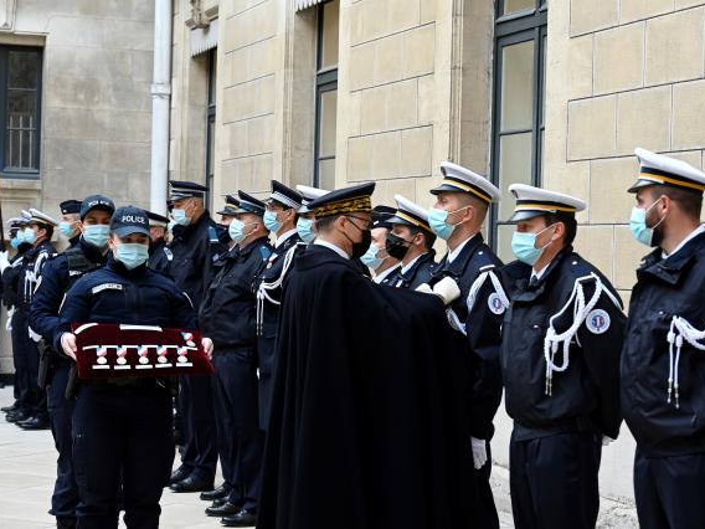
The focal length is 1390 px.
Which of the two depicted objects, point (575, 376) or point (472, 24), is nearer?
point (575, 376)

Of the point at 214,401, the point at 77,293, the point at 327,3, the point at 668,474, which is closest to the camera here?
the point at 668,474

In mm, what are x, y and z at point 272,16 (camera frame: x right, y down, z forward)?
(-888, -2747, 15376)

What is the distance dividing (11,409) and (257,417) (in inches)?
260

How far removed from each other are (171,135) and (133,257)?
11.9 meters

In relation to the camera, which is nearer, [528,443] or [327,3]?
[528,443]

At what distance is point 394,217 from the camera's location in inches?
340

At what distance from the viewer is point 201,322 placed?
418 inches

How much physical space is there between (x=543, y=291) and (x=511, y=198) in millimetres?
4476

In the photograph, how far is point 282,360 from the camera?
5.68 m

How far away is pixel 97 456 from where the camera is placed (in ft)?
23.5

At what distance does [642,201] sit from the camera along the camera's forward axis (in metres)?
5.96

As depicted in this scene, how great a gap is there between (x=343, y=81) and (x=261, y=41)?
2604 mm

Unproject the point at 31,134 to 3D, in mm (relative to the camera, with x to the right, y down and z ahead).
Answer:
(-4861, -1965, 21004)

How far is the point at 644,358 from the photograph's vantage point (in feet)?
18.6

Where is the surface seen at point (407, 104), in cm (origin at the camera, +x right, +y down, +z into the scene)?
(48, -139, 1208)

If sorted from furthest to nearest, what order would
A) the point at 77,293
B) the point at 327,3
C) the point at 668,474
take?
the point at 327,3, the point at 77,293, the point at 668,474

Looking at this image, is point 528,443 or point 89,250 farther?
point 89,250

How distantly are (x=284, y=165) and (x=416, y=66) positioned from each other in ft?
10.7

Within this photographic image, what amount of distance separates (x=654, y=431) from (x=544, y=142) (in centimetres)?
487

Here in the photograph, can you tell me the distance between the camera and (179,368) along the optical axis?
7.32m

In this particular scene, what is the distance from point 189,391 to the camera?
11.6m

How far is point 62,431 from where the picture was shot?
8306mm
